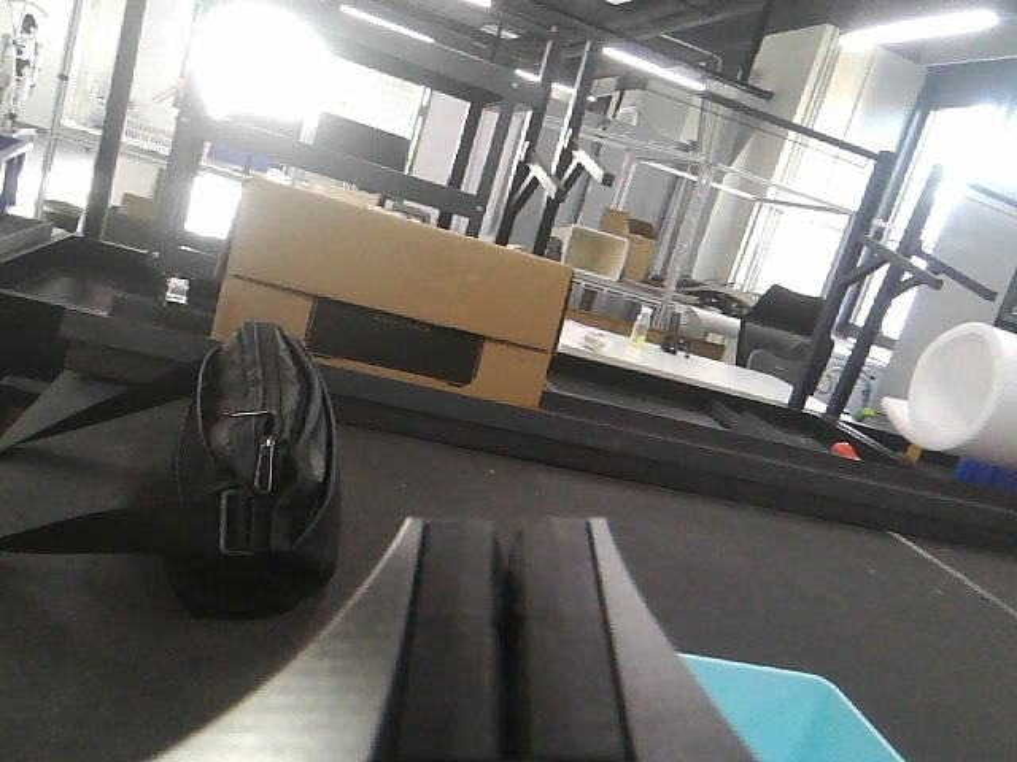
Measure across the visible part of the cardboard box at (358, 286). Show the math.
True span ≈ 48.1 cm
Edge pixels: (229, 257), (558, 331)
Span in the image = √((558 − 229)² + (331 − 257)²) = 337 px
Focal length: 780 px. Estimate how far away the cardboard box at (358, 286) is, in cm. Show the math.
Distance from the camera = focal length × true span ÷ span in the image = 780 × 48.1 ÷ 337 = 111.3 cm
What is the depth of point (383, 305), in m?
1.11
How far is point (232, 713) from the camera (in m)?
0.08
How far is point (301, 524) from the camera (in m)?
0.60
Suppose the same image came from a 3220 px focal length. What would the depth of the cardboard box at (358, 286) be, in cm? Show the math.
Distance from the camera = focal length × true span ÷ span in the image = 3220 × 48.1 ÷ 337 = 459.6 cm
